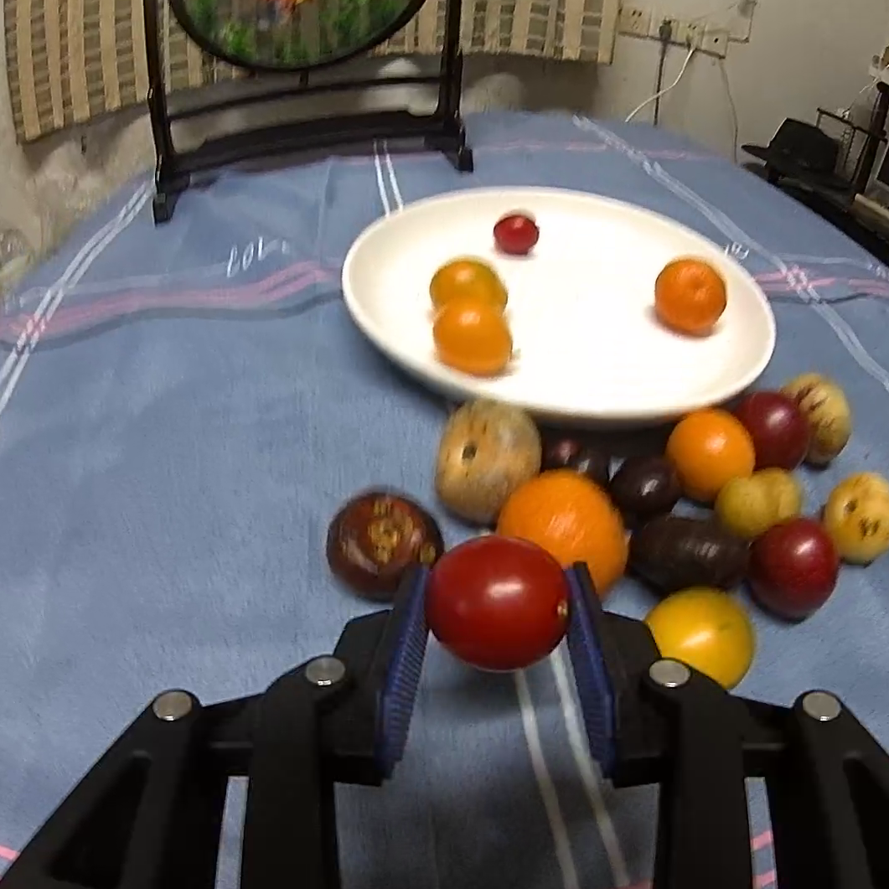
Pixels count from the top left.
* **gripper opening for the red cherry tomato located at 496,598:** 30 mm.
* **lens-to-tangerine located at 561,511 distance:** 159 mm.
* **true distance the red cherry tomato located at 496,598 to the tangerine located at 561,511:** 62 mm.
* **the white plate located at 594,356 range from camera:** 274 mm.
